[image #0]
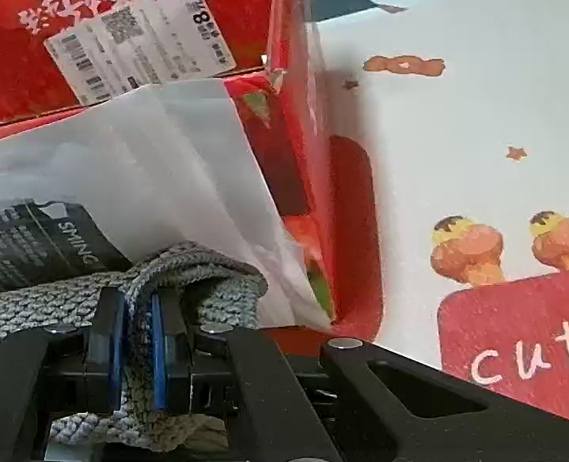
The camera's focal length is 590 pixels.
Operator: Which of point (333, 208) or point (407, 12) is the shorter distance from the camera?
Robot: Point (333, 208)
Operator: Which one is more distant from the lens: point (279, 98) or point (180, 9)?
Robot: Point (180, 9)
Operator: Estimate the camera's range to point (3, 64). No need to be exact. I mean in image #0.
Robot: 41 cm
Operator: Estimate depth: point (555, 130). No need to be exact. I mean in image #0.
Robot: 31 cm
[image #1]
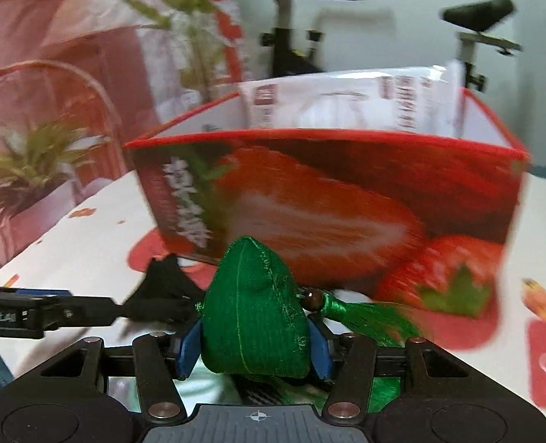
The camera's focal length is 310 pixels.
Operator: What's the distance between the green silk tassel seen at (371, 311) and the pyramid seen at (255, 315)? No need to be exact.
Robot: 10 cm
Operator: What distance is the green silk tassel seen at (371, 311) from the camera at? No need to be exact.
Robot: 19 cm
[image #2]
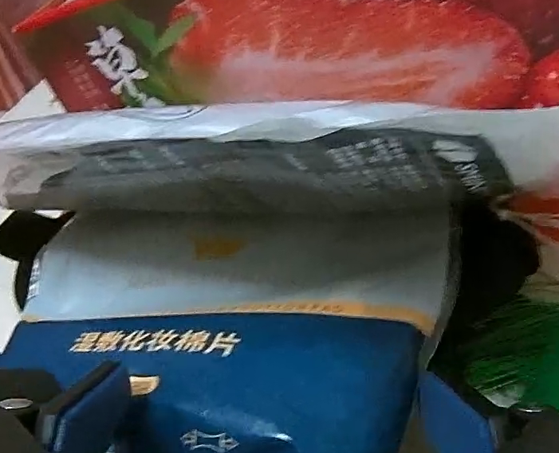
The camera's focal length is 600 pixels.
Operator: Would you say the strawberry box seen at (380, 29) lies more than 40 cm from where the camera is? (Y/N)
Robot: N
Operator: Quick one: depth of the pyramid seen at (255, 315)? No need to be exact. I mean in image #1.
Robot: 12 cm
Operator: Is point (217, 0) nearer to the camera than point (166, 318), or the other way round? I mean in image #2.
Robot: Point (166, 318)
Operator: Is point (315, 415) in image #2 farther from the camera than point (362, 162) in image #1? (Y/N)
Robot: N
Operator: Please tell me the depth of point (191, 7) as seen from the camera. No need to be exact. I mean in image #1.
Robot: 62 cm
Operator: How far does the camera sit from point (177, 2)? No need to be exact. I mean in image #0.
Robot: 37 cm
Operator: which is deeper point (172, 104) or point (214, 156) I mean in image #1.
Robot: Point (172, 104)
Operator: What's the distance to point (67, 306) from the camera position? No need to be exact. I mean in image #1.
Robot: 14 cm
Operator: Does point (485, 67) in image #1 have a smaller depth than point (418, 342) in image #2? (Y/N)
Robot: N
